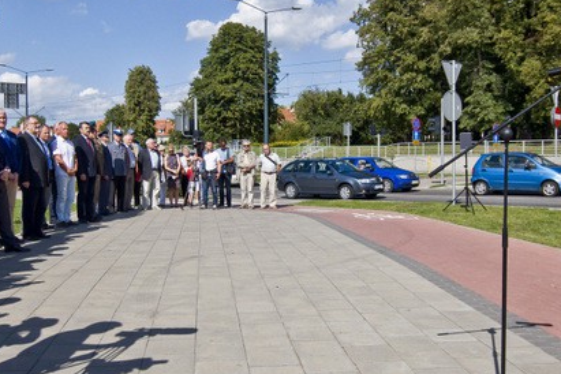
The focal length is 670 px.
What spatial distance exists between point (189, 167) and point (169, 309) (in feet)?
47.1

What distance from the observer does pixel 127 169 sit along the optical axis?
17536 millimetres

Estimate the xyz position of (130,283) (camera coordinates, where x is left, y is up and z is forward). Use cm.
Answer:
(177, -113, 789)

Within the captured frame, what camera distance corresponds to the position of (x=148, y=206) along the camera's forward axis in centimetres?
1981

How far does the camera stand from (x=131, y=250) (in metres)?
10.6

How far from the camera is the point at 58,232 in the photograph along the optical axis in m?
12.9

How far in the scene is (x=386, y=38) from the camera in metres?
46.4

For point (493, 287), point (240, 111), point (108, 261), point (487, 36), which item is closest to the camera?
point (493, 287)

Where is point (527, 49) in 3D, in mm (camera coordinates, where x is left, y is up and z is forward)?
(-14673, 8158, 39730)

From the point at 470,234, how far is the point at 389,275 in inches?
186

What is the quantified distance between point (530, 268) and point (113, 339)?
5.80m

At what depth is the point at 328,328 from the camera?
5896 mm

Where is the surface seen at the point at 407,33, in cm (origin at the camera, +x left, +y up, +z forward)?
(-853, 1033, 4490)

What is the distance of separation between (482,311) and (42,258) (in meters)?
6.20

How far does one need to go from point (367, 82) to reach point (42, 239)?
128 feet

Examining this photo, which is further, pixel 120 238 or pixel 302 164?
pixel 302 164

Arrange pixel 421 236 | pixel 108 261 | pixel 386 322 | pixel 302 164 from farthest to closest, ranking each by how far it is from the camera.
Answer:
pixel 302 164
pixel 421 236
pixel 108 261
pixel 386 322

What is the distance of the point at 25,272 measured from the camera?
8.54 meters

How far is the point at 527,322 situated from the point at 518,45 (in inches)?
1463

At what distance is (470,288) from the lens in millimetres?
7564

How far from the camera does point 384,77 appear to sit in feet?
154

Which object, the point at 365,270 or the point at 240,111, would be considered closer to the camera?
the point at 365,270

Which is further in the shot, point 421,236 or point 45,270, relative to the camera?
point 421,236
